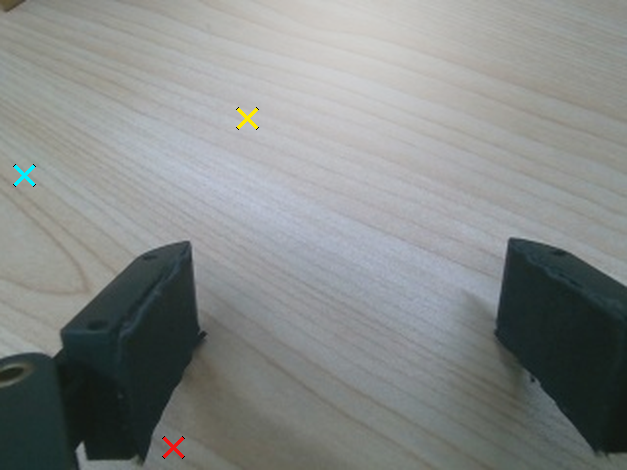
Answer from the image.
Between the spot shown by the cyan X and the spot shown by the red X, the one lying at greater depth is the spot shown by the cyan X.
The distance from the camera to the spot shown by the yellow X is 13.8 cm.
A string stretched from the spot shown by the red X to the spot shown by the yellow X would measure 9.6 cm.
